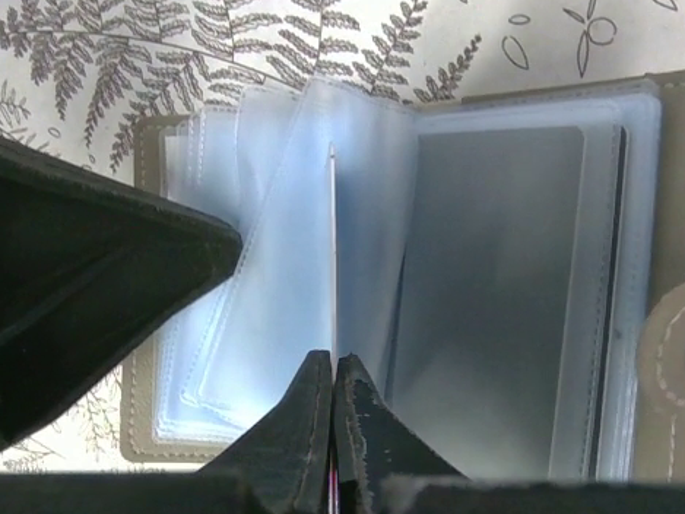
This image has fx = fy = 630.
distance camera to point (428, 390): 17.5 cm
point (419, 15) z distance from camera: 17.1 cm
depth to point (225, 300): 17.8 cm
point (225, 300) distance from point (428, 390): 6.2 cm
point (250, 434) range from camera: 9.3 cm
